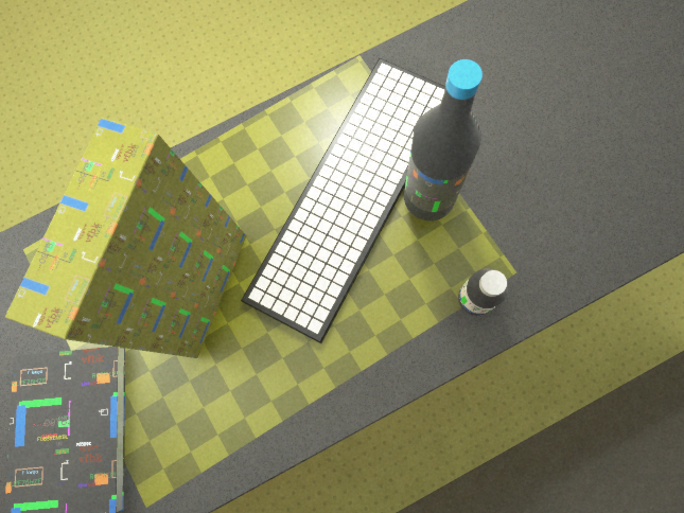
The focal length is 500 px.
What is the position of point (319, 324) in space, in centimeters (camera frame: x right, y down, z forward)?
(-3.0, 9.5, 68.9)

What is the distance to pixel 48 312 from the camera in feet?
1.350

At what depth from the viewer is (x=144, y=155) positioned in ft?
1.448

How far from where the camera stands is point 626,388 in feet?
3.934

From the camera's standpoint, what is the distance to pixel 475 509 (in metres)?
0.938

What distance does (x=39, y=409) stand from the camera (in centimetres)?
68.0

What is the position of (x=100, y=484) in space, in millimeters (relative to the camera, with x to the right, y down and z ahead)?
(-316, 299, 650)

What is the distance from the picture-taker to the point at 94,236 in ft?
1.395

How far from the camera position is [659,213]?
71.4cm

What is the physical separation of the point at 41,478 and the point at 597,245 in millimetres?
824

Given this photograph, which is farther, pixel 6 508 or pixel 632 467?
pixel 632 467

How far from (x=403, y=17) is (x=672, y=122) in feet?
3.341

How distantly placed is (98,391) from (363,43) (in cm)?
126.3

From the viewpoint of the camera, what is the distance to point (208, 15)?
1605mm

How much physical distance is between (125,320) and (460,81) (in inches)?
15.24

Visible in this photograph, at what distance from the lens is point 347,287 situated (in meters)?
0.702

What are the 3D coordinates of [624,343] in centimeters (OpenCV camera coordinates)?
(73.2, 22.7, 127.4)

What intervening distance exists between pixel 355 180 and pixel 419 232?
121mm

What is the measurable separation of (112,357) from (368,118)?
0.505m
